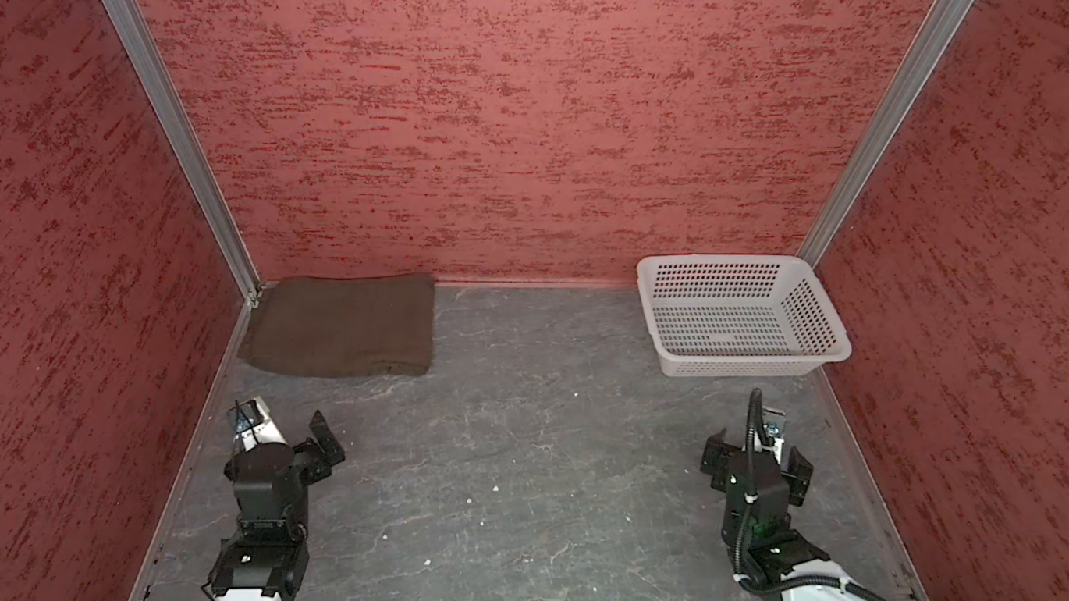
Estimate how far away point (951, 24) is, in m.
0.834
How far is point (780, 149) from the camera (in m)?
1.018
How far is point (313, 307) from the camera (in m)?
1.206
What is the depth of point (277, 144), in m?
1.014
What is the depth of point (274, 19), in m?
0.846
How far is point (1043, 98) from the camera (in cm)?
70.4
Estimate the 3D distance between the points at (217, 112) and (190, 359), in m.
0.440
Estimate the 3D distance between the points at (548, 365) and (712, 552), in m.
0.430
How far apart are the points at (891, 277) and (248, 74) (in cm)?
112.9
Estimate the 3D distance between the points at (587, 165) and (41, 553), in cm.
99.0
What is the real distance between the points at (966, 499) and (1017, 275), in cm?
32.1
